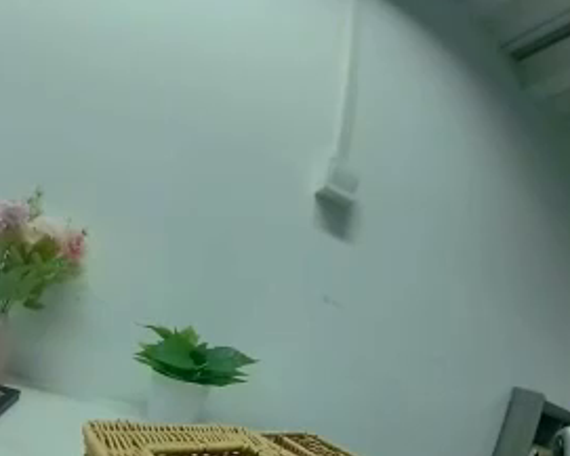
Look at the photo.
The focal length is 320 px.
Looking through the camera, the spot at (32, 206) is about 0.491 meters away.
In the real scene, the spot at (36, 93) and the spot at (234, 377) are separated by 0.715 meters, point to point.
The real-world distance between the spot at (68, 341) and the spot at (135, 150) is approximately 0.418 meters.
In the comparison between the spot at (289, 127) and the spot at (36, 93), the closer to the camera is the spot at (36, 93).
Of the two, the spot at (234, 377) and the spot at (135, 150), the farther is the spot at (135, 150).
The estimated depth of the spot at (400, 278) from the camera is 0.923 meters.
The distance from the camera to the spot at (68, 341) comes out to 0.483 meters.
